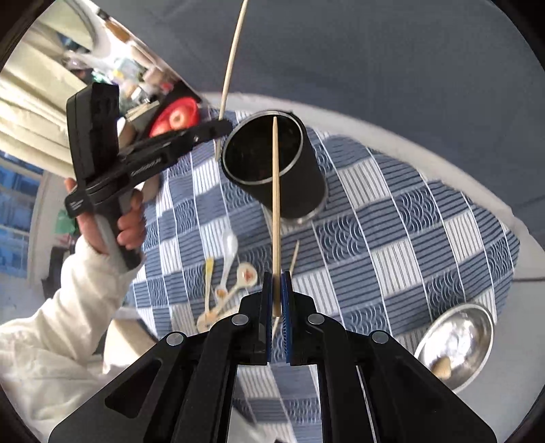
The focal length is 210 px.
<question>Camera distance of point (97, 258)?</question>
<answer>Approx. 193 mm</answer>
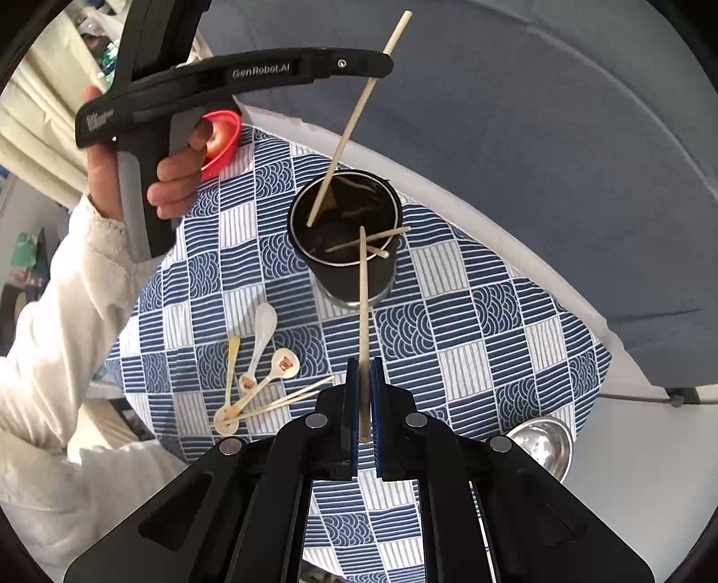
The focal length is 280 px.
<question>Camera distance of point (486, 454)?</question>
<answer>Approx. 62 mm</answer>
